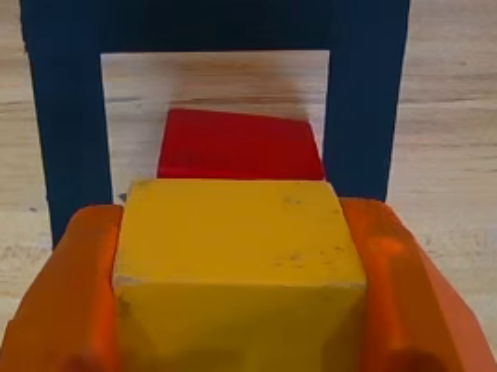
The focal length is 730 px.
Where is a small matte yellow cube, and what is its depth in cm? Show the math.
Position in the image: (241, 281)
Edge pixels: (116, 292), (363, 296)
Apparent size = sqrt((363 - 116)^2 + (296 - 292)^2) = 247 px
True size ≈ 3.9 cm
Depth = focal length * true size / apparent size = 730 * 3.9 / 247 = 11.5 cm
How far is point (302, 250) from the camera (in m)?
0.122
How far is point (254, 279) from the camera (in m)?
0.115
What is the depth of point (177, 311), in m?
0.117
